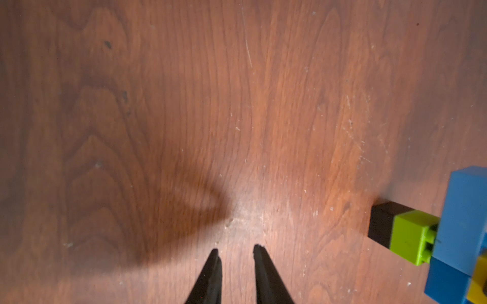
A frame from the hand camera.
- Should the TCP slide left or right to align with the lime green brick seen at (415, 226)?
- Right
- Relative to the gripper, where exactly is the blue brick seen at (440, 281): left/right, above/below, ahead/behind? Roughly is fine.
- Right: 149 mm, then down: 48 mm, then forward: 10 mm
- For this image, determine the depth of the lime green brick seen at (415, 226). Roughly is fine.
- About 137 mm
